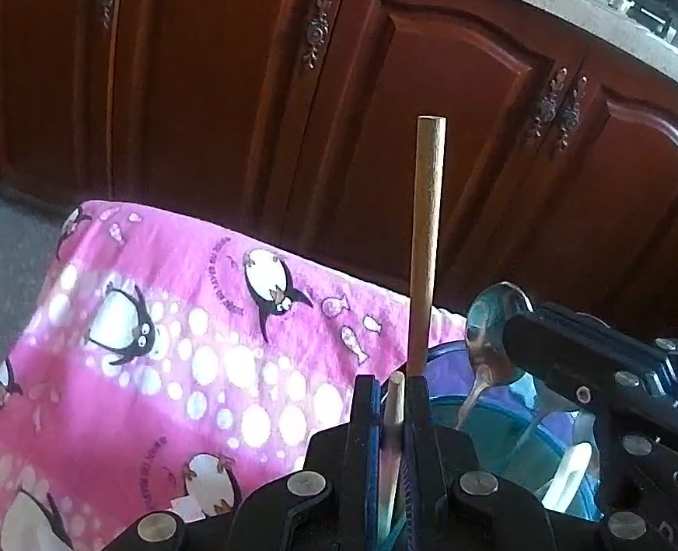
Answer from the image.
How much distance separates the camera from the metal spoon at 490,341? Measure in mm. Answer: 149 millimeters
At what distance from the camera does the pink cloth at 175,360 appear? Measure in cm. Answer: 27.9 centimeters
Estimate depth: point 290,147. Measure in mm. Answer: 844 millimeters
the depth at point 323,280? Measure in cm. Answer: 32.4 centimeters
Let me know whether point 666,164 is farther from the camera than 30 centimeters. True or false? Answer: True
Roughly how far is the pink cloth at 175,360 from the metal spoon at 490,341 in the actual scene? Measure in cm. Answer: 20.1 centimeters
